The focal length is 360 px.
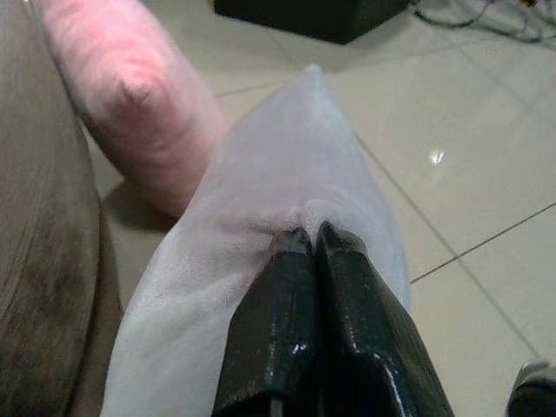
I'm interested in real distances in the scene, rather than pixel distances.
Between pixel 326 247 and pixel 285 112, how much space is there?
5.38 inches

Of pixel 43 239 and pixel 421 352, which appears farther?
pixel 43 239

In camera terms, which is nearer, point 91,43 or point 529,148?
point 91,43

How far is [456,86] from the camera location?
0.895m

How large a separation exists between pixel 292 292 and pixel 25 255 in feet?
0.668

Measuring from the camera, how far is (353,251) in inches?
3.00

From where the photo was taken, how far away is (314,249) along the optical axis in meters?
0.089

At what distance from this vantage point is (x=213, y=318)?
4.27 inches

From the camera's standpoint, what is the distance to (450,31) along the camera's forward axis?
104.8cm

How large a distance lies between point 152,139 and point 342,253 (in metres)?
0.274

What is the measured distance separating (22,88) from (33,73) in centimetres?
2.4

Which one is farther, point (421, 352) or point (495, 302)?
point (495, 302)

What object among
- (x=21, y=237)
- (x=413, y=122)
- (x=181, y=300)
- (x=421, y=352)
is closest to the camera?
(x=421, y=352)

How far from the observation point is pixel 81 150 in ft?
0.938

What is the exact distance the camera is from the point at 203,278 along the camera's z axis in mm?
121

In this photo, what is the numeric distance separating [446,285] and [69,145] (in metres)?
0.577

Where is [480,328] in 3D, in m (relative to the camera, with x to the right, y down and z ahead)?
(0.318, 0.190, 0.564)

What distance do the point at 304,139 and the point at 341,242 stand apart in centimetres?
10.1

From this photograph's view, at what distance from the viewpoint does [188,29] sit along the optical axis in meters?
0.876

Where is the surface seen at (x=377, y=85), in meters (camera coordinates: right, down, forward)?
(0.232, -0.299, 0.851)

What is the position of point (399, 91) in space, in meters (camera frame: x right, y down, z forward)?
(0.284, -0.285, 0.851)

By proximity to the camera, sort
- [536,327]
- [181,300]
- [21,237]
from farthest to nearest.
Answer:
[536,327], [21,237], [181,300]

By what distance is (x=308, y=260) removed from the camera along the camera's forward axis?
0.080 m
